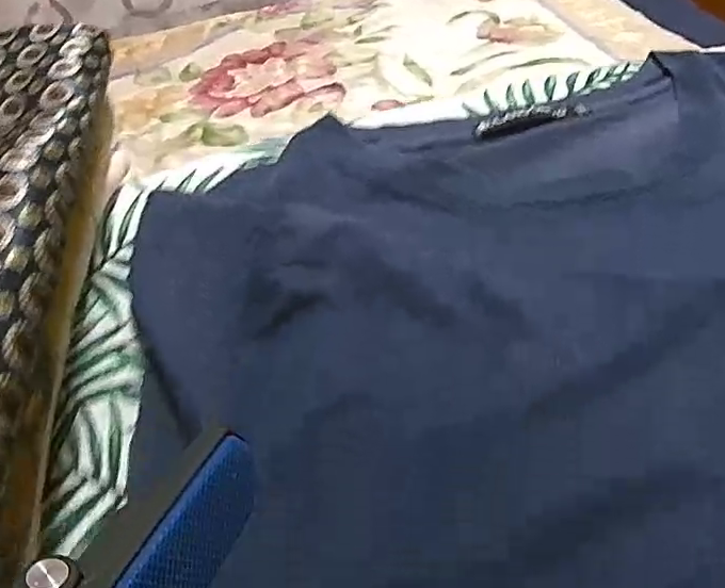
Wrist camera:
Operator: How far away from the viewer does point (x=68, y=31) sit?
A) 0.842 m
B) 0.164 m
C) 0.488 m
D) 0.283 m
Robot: D
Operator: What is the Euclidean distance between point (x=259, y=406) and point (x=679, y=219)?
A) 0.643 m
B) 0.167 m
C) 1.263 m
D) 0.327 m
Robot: B
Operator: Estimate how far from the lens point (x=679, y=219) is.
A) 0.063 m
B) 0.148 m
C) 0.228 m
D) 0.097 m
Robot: C
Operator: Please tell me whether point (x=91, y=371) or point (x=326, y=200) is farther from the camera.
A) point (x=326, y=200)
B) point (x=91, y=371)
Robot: A
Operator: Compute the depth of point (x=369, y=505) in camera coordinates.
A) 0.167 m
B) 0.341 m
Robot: A
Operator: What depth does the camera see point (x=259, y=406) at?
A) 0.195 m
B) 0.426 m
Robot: A
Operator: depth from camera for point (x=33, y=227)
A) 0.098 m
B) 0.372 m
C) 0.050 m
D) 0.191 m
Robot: D
